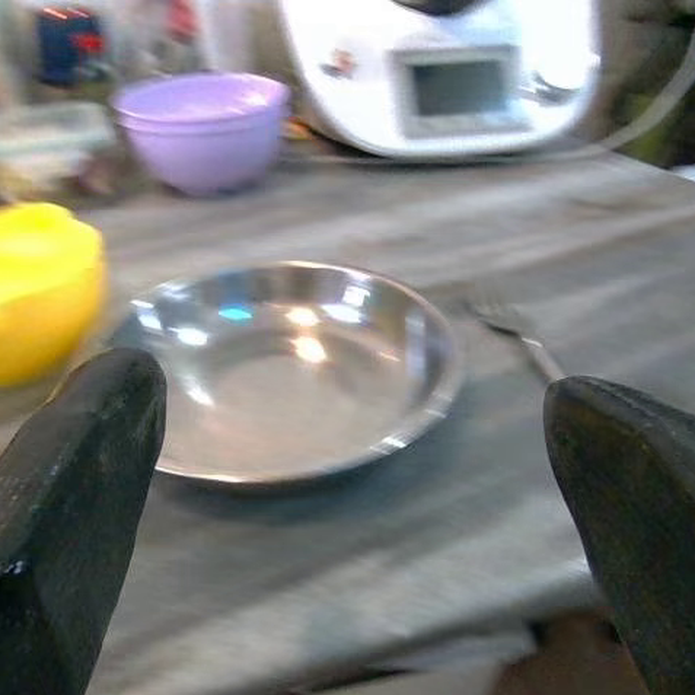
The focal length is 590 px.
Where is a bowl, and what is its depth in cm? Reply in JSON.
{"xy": [203, 131], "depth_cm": 45.1}
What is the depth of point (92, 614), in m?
0.072
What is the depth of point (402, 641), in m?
0.187
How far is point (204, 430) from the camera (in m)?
0.257
